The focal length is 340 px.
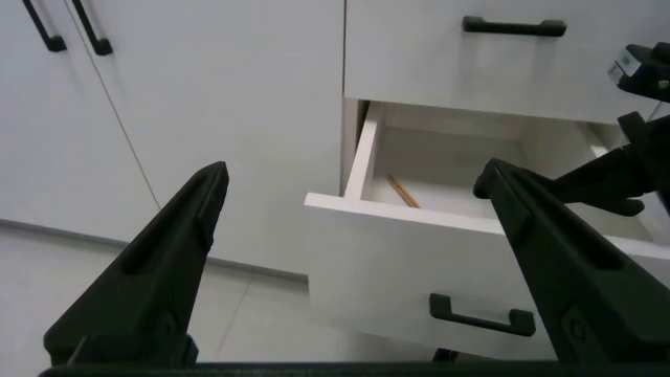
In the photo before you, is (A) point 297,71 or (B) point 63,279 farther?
(B) point 63,279

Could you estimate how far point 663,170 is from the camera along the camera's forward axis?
0.261 m

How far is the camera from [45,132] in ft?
2.051

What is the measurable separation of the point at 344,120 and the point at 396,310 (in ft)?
0.868

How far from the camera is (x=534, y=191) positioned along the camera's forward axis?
0.354 ft

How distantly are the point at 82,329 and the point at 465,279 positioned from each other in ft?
1.061

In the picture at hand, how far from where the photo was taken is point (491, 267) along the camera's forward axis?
0.312m

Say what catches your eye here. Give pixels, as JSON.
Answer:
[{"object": "drawer", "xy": [420, 214]}]

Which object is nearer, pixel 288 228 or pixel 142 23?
pixel 142 23

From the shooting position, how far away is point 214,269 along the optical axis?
84.6cm

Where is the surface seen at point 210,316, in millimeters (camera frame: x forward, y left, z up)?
(768, 275, -275)

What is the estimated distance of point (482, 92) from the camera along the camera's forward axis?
427 millimetres

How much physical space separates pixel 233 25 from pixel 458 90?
11.66 inches

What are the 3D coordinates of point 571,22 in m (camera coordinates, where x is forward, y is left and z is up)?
(0.364, -0.256, 0.185)

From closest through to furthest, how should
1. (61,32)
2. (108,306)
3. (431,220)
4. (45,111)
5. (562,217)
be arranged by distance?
(108,306), (562,217), (431,220), (61,32), (45,111)

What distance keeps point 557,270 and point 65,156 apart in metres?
0.809

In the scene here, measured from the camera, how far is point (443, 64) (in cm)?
41.4

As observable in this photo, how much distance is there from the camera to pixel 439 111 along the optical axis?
666 mm
